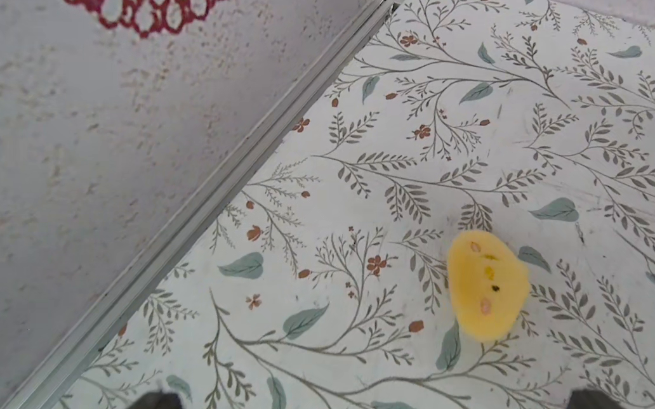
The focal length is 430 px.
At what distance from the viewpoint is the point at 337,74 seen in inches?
15.82

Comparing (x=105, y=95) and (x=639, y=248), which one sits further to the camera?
(x=105, y=95)

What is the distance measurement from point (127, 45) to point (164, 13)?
3.5 cm

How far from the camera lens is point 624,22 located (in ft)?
1.134

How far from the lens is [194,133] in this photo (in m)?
0.394

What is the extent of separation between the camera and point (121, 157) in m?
0.352

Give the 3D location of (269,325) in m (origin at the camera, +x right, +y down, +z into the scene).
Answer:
(-0.036, 0.072, 0.292)

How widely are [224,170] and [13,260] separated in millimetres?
166

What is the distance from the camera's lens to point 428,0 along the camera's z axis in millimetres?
419

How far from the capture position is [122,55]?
317 mm

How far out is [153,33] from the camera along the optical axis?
32.6 centimetres

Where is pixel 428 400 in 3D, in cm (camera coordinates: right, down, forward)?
(5.9, 10.5, 24.7)

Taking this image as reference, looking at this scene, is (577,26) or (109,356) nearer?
(109,356)

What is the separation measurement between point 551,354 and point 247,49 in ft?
1.107

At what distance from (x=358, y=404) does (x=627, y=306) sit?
17.0 cm

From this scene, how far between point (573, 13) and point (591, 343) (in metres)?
0.290

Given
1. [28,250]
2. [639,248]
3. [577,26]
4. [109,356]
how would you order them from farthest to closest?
[577,26] → [28,250] → [109,356] → [639,248]

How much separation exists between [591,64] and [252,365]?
34.2cm

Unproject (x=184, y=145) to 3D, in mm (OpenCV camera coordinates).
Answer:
(-122, -50, 391)

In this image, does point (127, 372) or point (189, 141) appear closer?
point (127, 372)

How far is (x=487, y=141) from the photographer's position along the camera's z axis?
0.318 meters

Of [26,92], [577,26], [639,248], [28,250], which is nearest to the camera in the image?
[639,248]

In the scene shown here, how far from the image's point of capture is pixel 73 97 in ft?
1.005
